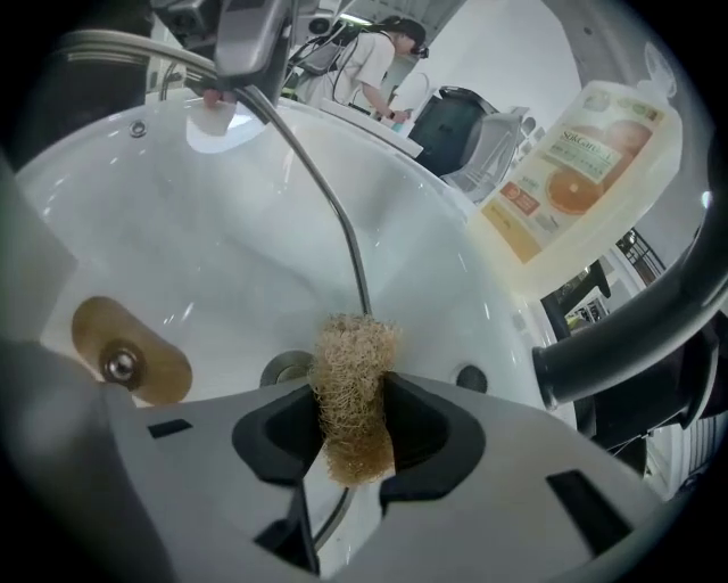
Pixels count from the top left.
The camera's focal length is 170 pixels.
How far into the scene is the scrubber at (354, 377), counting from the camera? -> 3.4 inches.
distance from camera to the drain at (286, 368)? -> 5.0 inches.
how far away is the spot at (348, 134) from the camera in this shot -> 7.4 inches.
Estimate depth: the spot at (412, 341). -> 4.8 inches.
